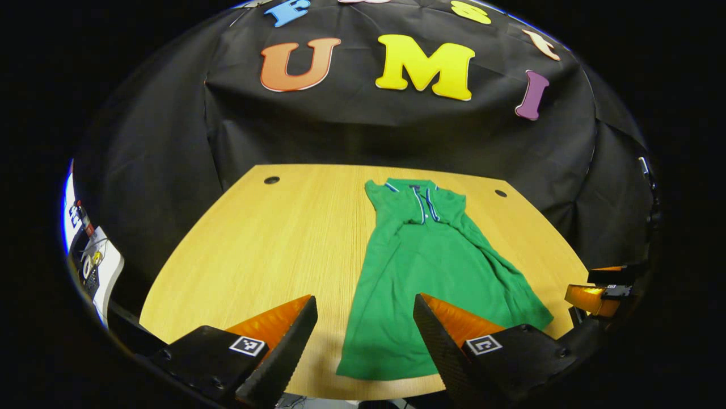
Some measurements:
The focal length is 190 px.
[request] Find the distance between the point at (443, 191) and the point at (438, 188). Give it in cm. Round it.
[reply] 2
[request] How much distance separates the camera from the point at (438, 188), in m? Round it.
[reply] 0.48
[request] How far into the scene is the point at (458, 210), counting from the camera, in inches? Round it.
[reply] 16
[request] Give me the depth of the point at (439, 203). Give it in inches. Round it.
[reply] 17
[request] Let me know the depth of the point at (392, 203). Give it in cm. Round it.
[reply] 42
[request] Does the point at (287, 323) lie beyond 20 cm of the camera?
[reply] no
